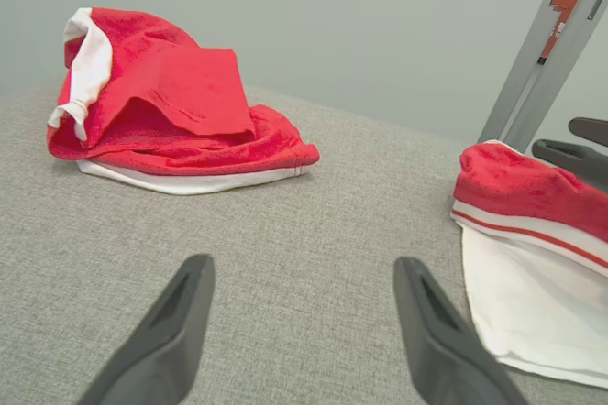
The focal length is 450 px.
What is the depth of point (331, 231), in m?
0.28
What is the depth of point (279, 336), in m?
0.21
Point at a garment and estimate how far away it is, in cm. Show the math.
Location: (157, 126)
Opposite edges: (65, 80), (300, 139)
Span in the image = √((300 − 65)² + (139 − 80)²) = 242 px
Real span ≈ 16.5 cm
Distance = focal length × real span ÷ span in the image = 450 × 16.5 ÷ 242 = 30.7 cm
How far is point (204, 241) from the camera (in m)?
0.25
